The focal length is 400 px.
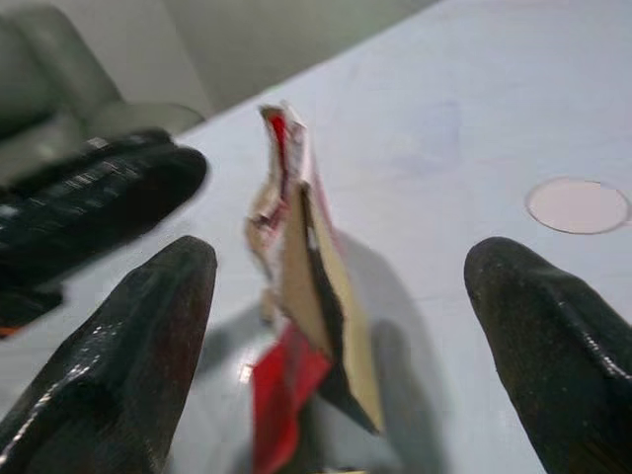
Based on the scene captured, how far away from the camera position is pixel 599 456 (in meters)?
0.06

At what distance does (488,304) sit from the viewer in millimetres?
91

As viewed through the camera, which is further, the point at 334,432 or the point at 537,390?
the point at 334,432

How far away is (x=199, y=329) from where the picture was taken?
0.09 metres

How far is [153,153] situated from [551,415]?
0.426 feet

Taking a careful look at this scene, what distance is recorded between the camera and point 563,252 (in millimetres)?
189

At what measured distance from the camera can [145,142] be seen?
0.14 meters

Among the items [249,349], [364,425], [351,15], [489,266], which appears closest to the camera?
[489,266]

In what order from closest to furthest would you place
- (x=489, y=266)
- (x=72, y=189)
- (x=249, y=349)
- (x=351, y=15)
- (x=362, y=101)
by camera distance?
(x=489, y=266) → (x=72, y=189) → (x=249, y=349) → (x=362, y=101) → (x=351, y=15)

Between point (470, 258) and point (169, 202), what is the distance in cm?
10.2

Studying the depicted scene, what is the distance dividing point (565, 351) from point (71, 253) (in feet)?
0.44

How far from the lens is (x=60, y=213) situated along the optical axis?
4.80 inches

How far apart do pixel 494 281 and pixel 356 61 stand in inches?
18.74

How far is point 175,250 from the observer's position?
8.7 cm

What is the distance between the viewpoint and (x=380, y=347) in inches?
7.08

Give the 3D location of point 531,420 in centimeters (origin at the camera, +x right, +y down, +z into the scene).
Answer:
(4.1, 3.5, 7.5)

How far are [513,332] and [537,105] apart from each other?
0.942 feet

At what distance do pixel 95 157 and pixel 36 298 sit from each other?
5.1 centimetres

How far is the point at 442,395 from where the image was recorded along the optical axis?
157mm

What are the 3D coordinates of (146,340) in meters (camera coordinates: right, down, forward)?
(-0.026, 0.017, 0.064)

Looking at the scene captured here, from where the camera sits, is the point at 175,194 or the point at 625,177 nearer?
the point at 175,194

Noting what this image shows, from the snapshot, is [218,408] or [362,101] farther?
[362,101]

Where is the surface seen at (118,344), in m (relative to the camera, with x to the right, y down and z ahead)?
(-0.029, 0.017, 0.061)
